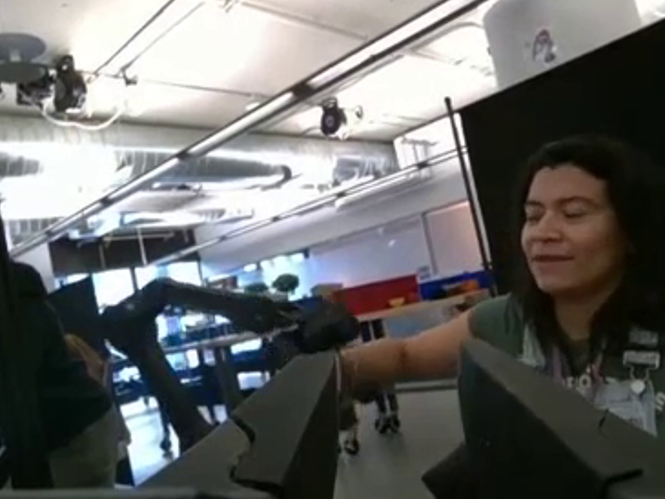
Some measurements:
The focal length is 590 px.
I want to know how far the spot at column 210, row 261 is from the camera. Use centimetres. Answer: 492.7 cm.
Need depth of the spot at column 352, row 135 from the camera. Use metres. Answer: 4.990 m.
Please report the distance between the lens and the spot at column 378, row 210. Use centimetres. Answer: 495.5 cm.
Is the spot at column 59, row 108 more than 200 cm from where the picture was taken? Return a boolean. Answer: True
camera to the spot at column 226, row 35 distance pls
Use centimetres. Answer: 349.2 cm.
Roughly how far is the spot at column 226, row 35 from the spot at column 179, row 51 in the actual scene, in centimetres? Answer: 31.5 cm.
